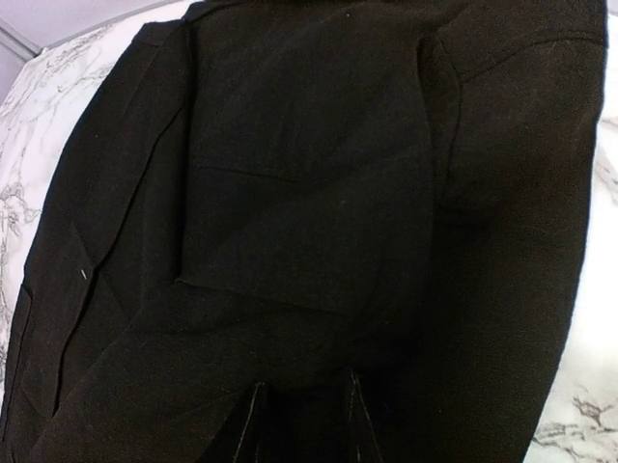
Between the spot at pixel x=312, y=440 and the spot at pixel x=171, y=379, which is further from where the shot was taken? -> the spot at pixel x=171, y=379
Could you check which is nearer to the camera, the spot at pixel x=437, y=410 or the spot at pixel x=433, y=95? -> the spot at pixel x=437, y=410
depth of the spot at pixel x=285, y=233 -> 12.2 centimetres
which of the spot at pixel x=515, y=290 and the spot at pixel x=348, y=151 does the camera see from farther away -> the spot at pixel x=348, y=151
